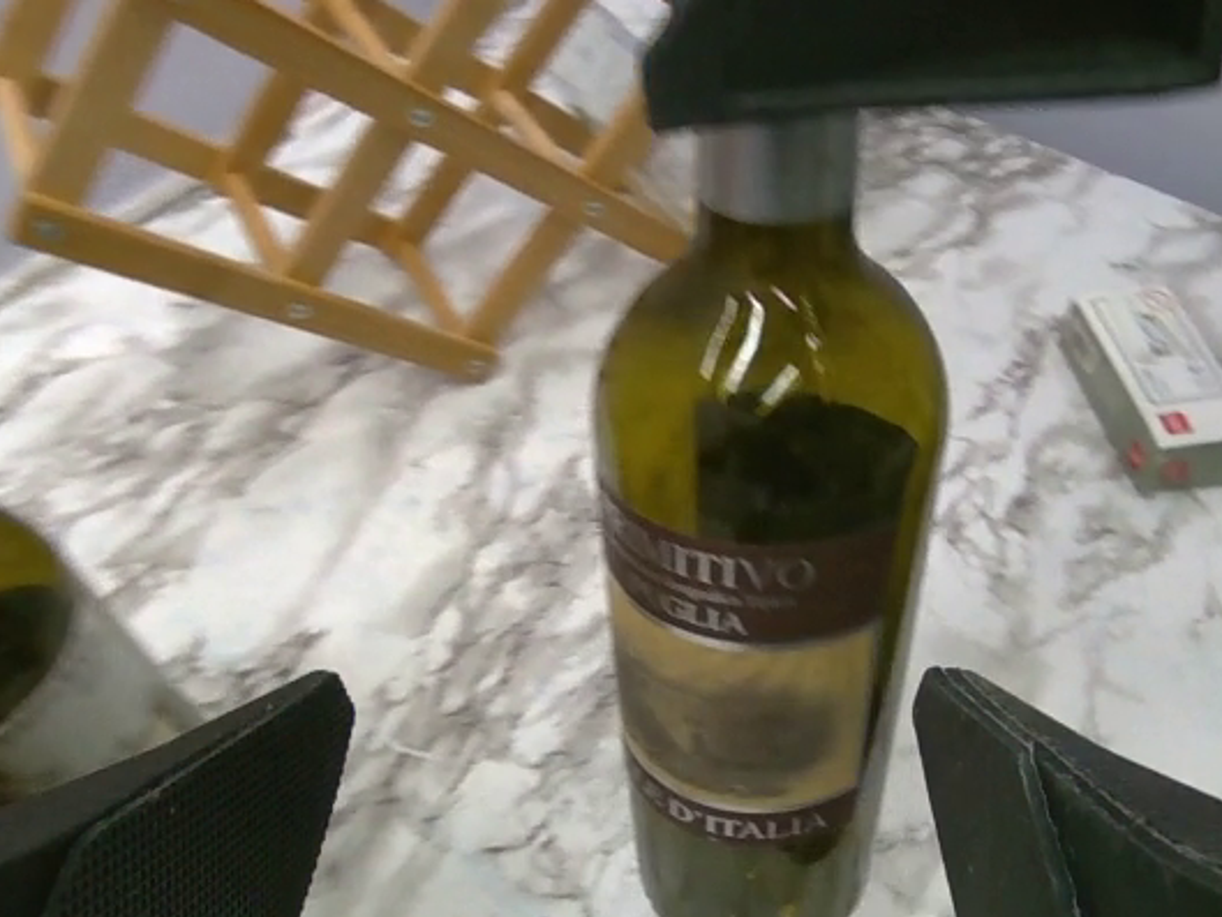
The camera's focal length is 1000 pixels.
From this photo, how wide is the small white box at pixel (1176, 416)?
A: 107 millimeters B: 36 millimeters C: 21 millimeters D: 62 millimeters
D
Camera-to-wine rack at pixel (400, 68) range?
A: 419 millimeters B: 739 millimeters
A
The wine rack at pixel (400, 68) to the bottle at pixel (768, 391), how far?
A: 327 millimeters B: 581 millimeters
A
